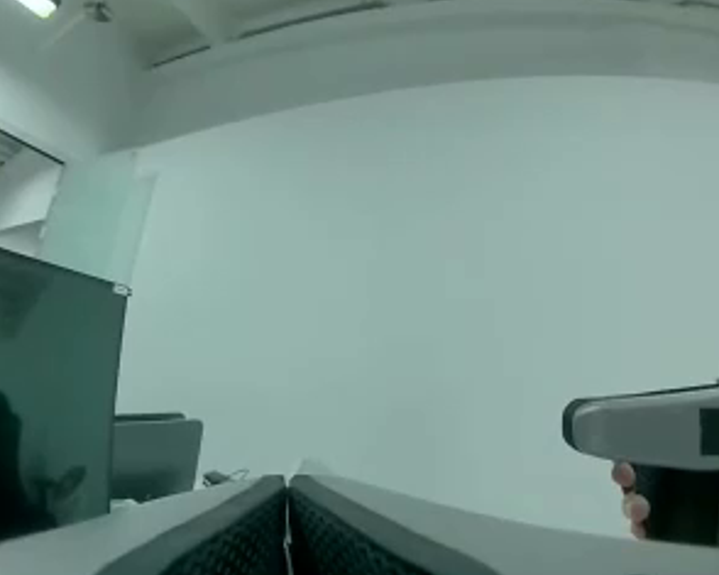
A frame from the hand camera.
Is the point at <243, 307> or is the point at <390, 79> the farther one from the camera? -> The point at <390, 79>.
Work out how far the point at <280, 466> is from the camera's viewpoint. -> 142 cm.
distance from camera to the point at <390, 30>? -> 218 cm.
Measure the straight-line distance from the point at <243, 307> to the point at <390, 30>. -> 200 cm.
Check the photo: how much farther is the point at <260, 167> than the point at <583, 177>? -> 54 cm.
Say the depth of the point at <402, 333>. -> 145 cm.
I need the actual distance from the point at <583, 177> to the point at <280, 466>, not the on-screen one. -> 169 cm.
